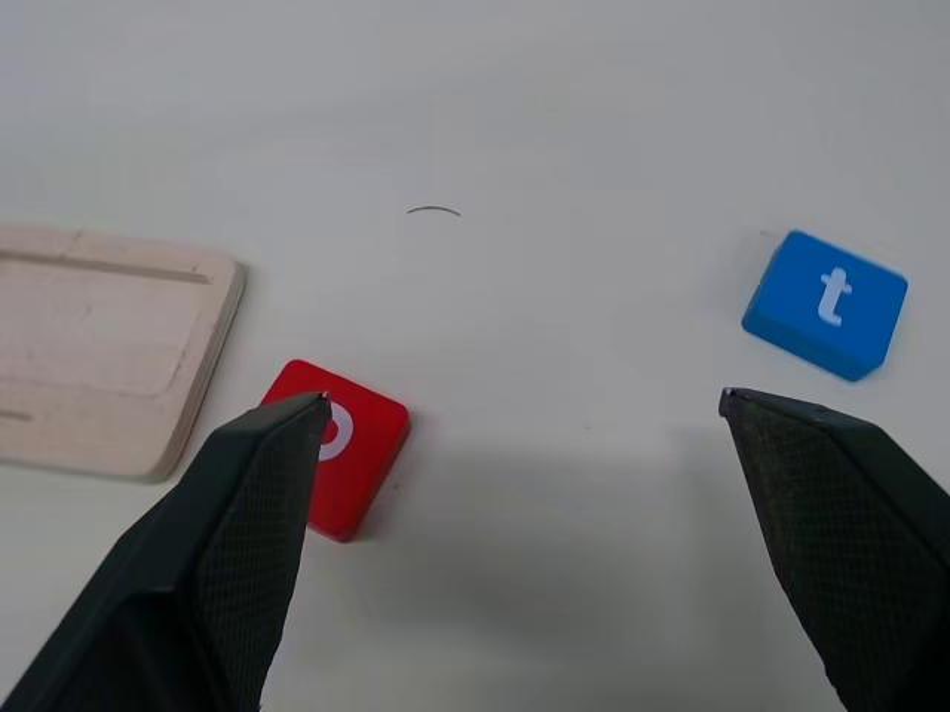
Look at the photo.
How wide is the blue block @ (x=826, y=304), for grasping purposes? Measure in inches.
1.2 in
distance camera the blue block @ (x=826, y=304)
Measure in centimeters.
13.9 cm
